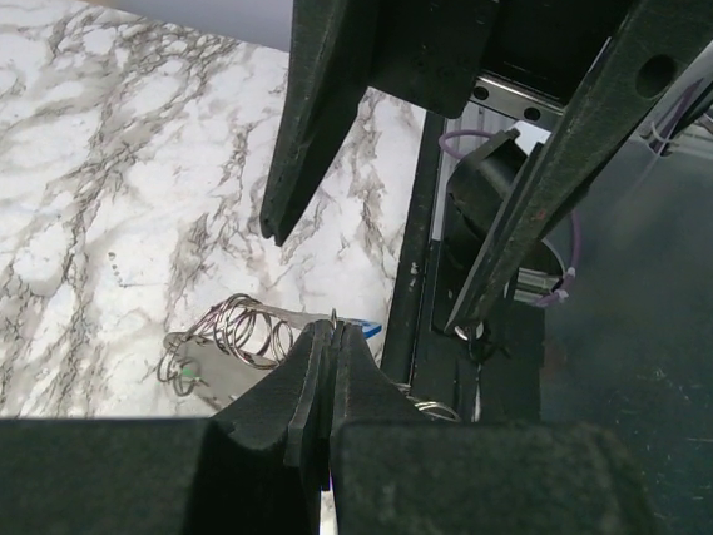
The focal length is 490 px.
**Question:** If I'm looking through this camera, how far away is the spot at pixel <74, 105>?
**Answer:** ~56.6 centimetres

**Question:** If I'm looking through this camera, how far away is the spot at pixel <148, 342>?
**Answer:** ~43.1 centimetres

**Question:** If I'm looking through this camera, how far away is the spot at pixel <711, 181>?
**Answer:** ~65.5 centimetres

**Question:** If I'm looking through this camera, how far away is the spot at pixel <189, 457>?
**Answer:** ~3.2 centimetres

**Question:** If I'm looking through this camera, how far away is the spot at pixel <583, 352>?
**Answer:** ~48.7 centimetres

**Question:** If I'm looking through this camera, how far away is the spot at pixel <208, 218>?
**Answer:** ~51.0 centimetres

